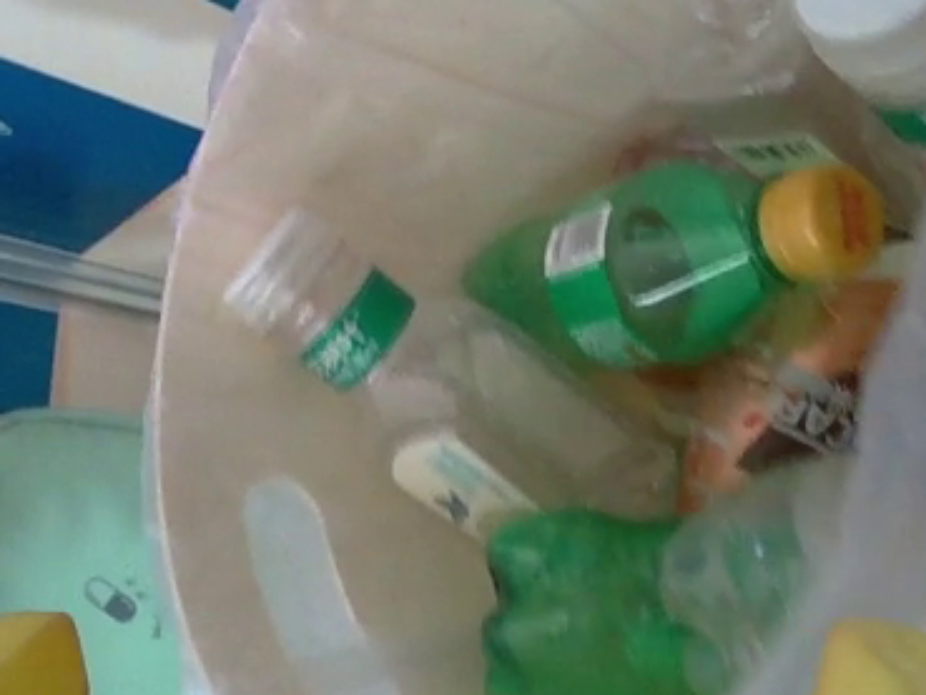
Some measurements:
Question: If arms enter from the left and right edges of the photo and the nearer arm always does the grasp, should the left arm take the yellow cap at <821, 222>?
Answer: No

Question: Suppose the picture is rotated 270 degrees clockwise. Is the yellow cap at <821, 222> then in the bottom or top half?
Answer: Top

